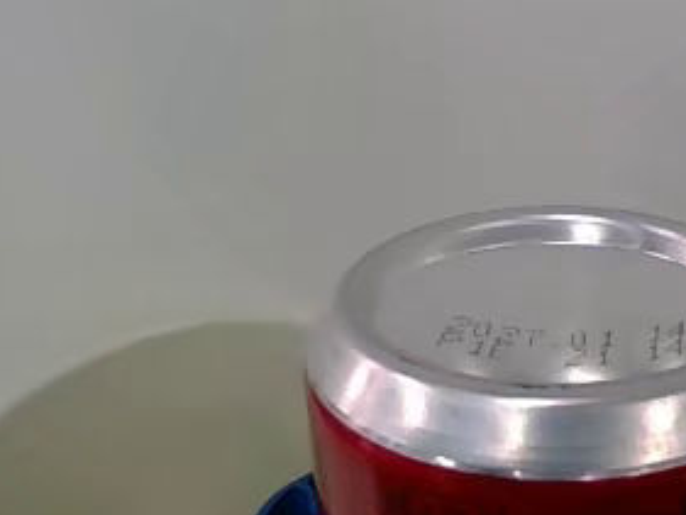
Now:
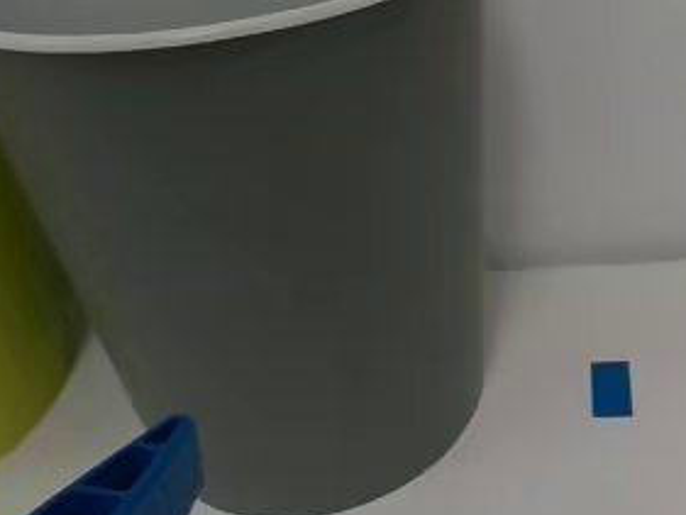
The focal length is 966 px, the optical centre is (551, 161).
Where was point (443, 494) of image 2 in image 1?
out of view
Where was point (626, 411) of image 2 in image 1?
out of view
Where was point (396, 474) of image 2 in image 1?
out of view
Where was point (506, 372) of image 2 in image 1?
out of view
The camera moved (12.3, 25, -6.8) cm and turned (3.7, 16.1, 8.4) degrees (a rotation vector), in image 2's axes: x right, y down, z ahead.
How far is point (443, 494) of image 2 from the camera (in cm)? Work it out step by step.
Match in image 1: out of view, so can't triangulate
Estimated depth: about 41.2 cm
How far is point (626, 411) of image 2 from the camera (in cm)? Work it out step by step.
Match in image 1: out of view, so can't triangulate
Estimated depth: about 45.0 cm
